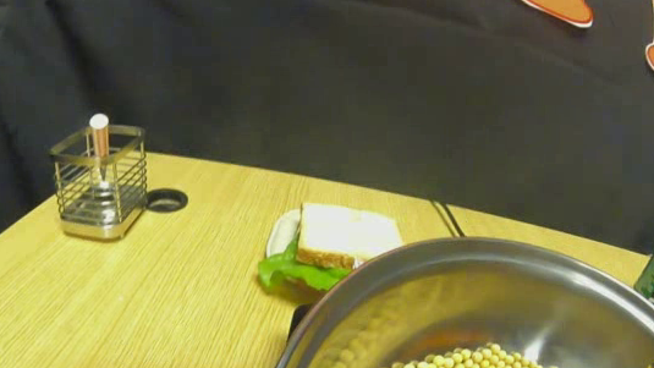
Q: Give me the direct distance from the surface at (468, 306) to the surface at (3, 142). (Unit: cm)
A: 84.4 centimeters.
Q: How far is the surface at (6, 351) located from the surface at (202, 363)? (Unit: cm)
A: 18.6 centimeters.
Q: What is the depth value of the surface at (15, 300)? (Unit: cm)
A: 28.4 centimeters.
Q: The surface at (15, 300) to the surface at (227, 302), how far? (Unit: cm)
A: 22.7 centimeters.
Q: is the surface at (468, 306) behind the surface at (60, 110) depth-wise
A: Nope.
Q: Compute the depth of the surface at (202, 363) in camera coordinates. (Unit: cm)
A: 28.3 centimeters.
